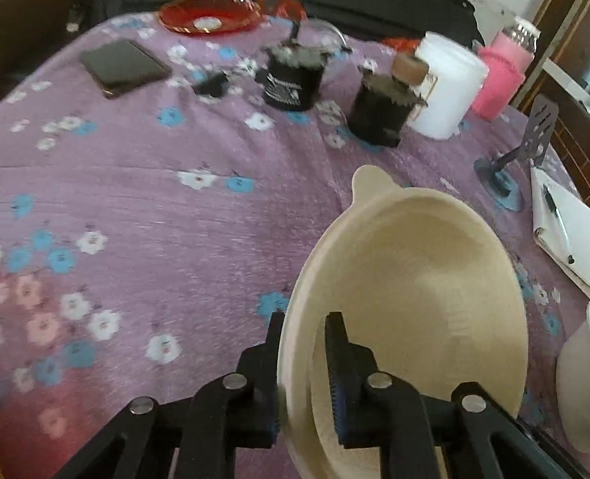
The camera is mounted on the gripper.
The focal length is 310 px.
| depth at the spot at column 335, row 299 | 118 mm |
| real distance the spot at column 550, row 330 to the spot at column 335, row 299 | 253 mm |
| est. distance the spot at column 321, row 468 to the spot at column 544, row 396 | 238 mm |
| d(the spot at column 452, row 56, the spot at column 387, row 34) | 1103 mm |
